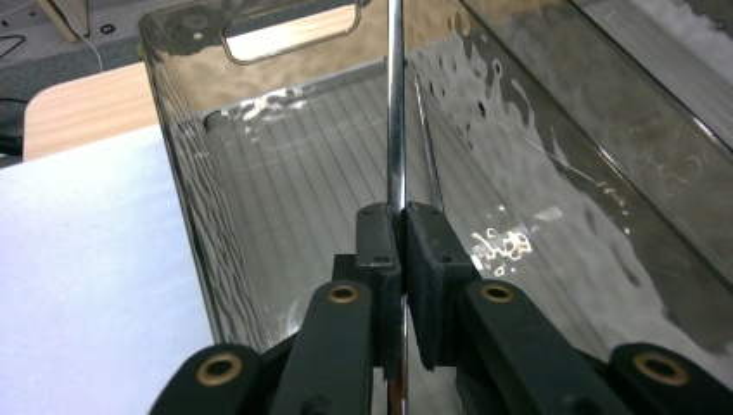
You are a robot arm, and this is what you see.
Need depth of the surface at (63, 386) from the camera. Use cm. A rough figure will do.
The camera is 17 centimetres from the surface at (63, 386).
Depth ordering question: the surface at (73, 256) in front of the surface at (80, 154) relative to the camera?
Yes.
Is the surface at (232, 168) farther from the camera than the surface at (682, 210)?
Yes.
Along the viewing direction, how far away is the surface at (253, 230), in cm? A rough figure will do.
21 centimetres from the camera.
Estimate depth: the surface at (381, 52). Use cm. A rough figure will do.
27 centimetres from the camera.
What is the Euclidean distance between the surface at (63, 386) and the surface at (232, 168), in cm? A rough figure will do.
I'd say 14 centimetres.
